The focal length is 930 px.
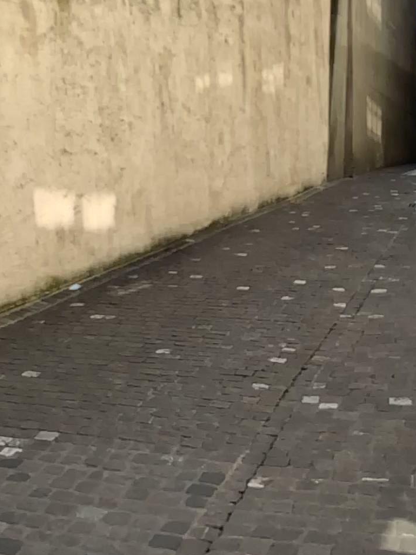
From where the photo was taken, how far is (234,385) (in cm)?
501

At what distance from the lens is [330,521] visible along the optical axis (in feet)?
11.0

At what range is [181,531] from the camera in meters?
3.35

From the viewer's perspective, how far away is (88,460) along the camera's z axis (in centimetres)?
397

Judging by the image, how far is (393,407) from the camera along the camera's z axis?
15.0 feet
